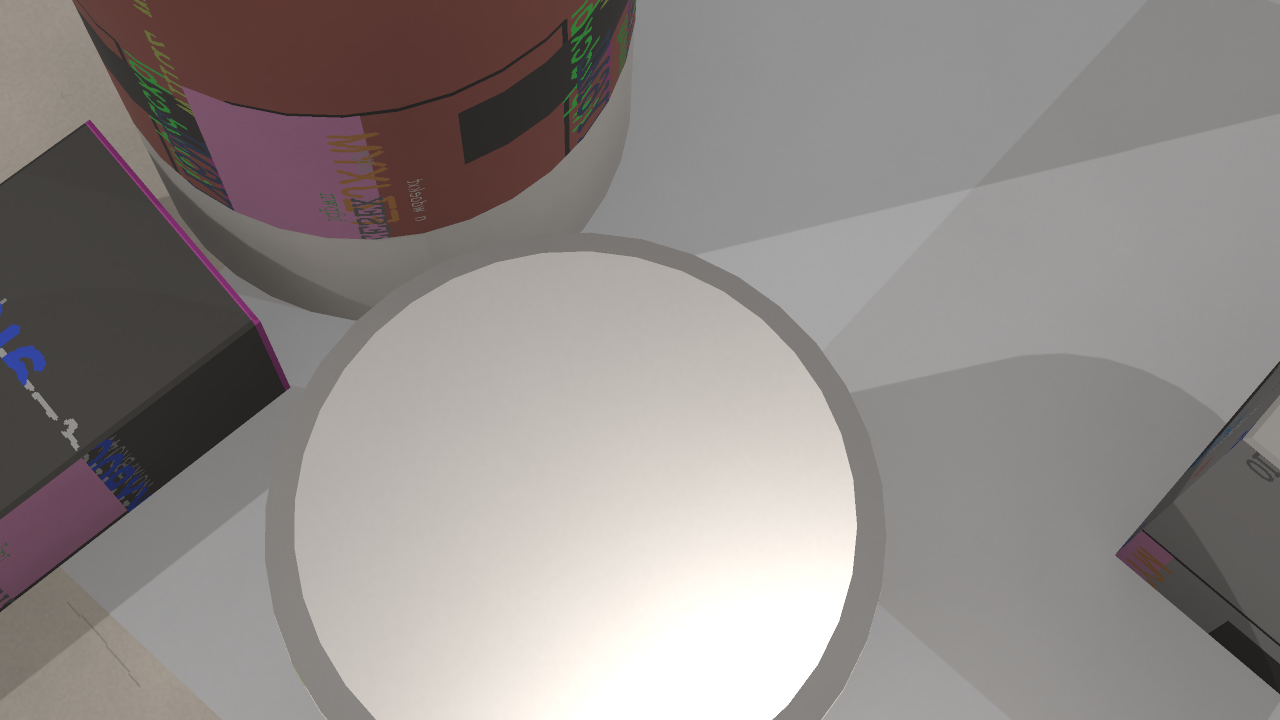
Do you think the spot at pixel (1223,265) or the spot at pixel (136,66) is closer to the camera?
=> The spot at pixel (136,66)
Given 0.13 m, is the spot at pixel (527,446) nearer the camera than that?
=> No
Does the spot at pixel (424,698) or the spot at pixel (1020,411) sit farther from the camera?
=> The spot at pixel (1020,411)
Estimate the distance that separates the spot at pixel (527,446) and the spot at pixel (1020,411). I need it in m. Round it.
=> About 0.14 m
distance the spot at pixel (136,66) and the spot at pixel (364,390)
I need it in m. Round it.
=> About 0.07 m
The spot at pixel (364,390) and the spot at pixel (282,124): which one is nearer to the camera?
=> The spot at pixel (364,390)
